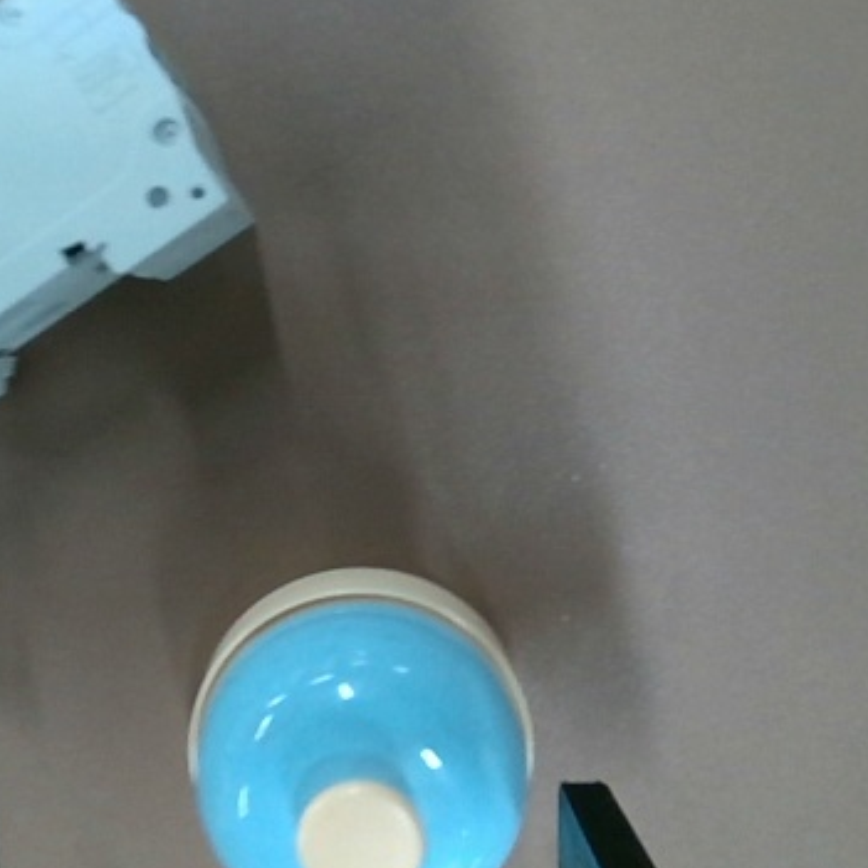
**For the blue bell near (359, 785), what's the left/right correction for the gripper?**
right by 14mm

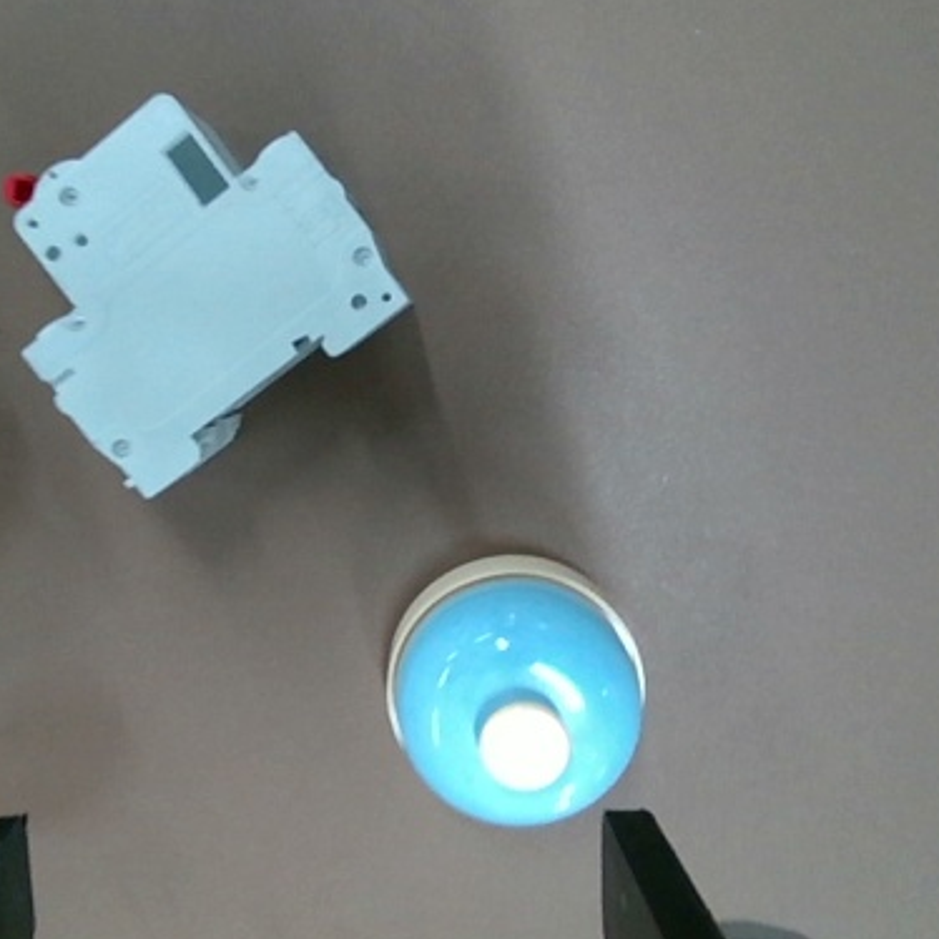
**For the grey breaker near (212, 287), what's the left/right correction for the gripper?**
left by 24mm

